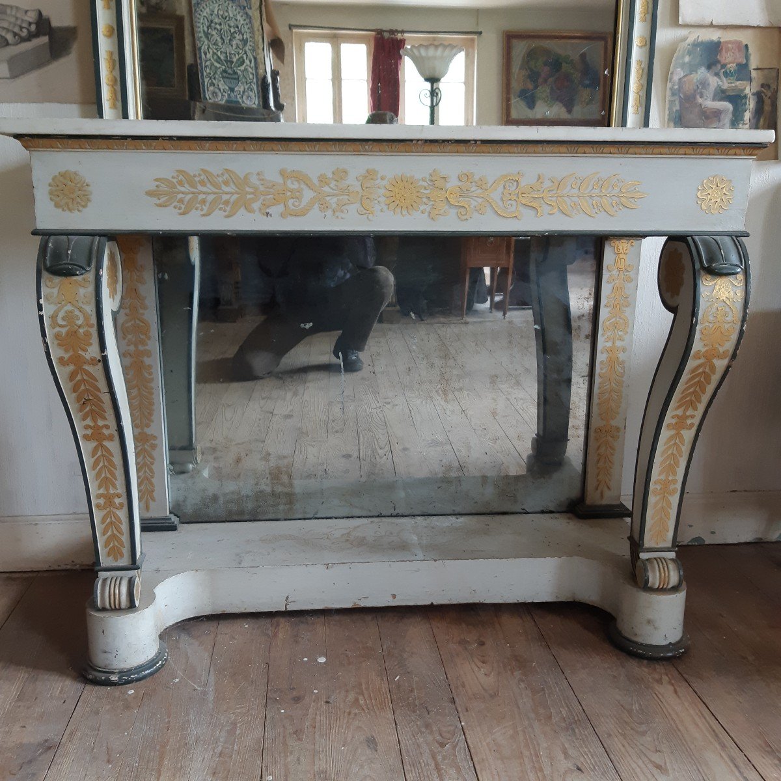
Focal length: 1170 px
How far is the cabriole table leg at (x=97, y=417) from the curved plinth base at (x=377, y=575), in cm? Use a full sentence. The segment joining the cabriole table leg at (x=97, y=417) and the curved plinth base at (x=377, y=575) has a length of 60.6 centimetres.
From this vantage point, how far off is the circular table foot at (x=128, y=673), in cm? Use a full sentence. The circular table foot at (x=128, y=673) has a depth from the camera of 199.3 centimetres.
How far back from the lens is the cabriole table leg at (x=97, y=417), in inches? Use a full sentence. In this image, the depth of the cabriole table leg at (x=97, y=417) is roughly 74.4 inches.
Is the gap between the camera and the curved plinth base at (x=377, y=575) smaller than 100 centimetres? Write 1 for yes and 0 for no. 0
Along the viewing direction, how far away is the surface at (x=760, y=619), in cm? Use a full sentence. The range from the camera to the surface at (x=760, y=619) is 221.6 centimetres.
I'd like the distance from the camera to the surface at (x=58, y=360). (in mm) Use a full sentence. From the viewpoint of this photo, the surface at (x=58, y=360) is 1844 millimetres away.
